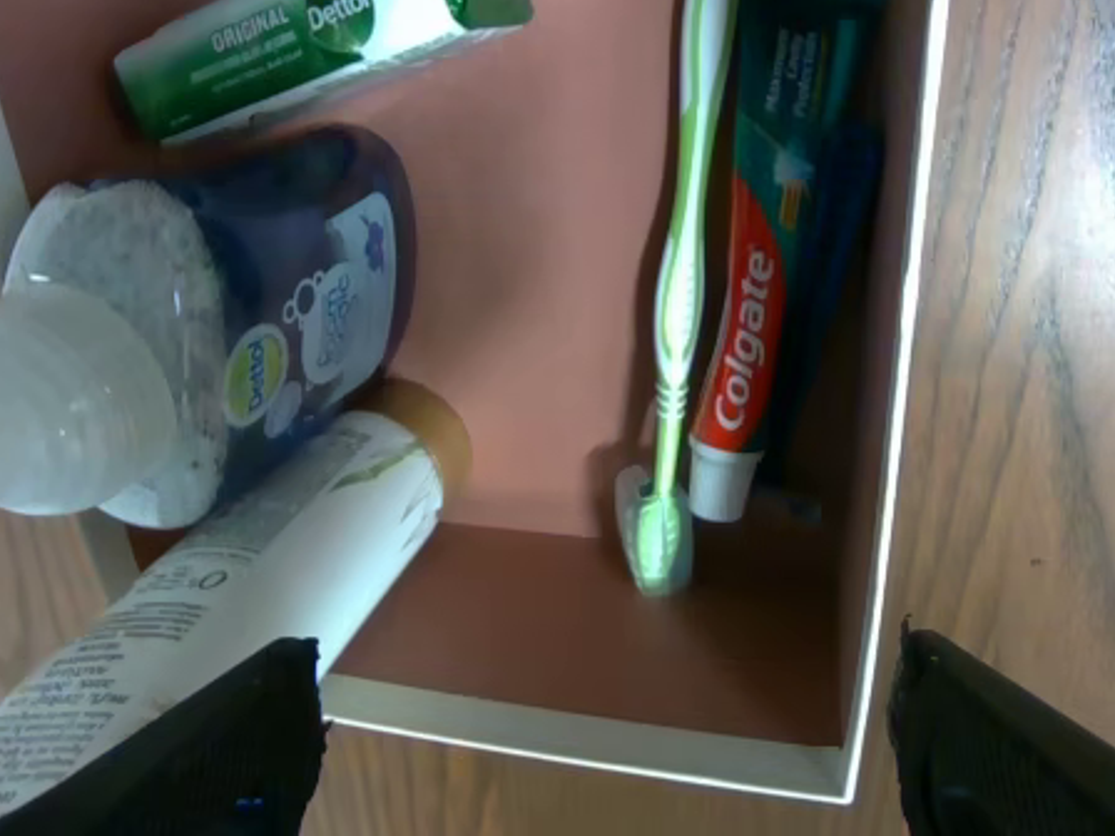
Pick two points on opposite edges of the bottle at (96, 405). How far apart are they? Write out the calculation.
Actual size ≈ 6.7 cm
Opposite edges: (35, 208), (133, 524)
Apparent size = √((133 - 35)² + (524 - 208)²) = 331 px
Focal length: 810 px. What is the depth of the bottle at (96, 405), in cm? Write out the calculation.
Distance = focal length · actual size / apparent size = 810 · 6.7 / 331 = 16.4 cm
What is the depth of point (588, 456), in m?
0.26
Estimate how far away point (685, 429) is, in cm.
23.3
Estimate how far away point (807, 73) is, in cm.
19.9
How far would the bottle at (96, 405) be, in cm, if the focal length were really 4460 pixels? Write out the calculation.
Distance = focal length · actual size / apparent size = 4460 · 6.7 / 331 = 90.3 cm
